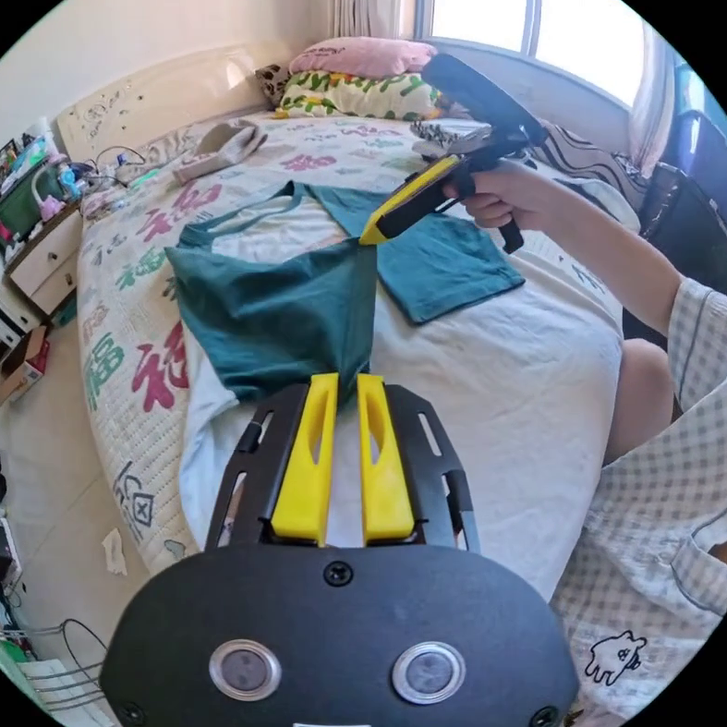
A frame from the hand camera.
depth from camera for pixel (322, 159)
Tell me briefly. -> Looks like 20.2 inches.
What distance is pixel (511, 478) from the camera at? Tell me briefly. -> 7.3 inches.
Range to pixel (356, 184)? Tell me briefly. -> Its depth is about 16.9 inches.
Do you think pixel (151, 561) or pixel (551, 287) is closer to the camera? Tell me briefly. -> Pixel (151, 561) is closest.
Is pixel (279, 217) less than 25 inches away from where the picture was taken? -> yes
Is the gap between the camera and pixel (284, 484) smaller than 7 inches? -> yes
